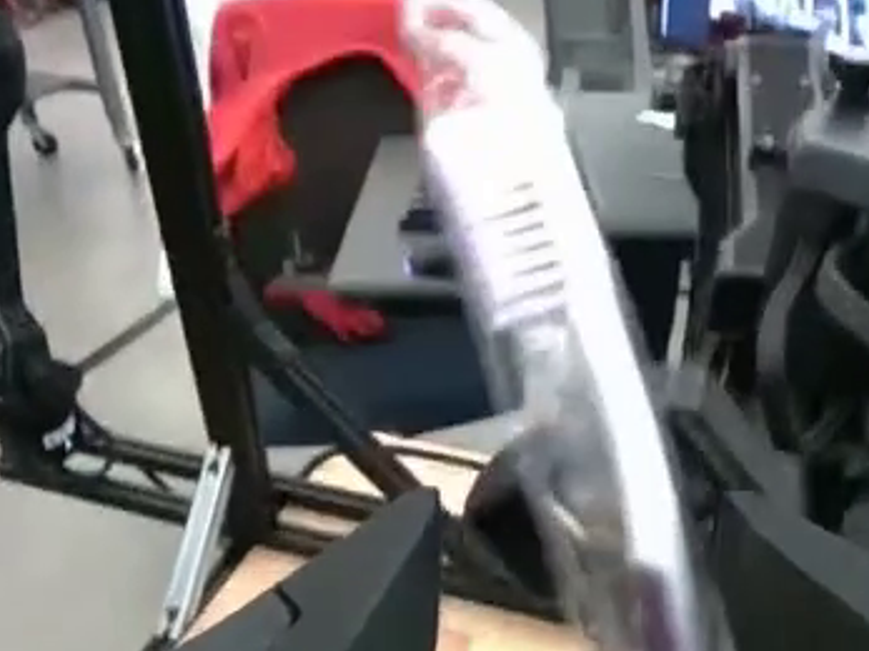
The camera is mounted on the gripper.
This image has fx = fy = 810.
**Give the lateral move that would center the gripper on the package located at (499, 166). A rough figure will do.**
Left 1 cm.

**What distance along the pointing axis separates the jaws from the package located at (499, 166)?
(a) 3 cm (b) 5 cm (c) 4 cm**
(a) 3 cm

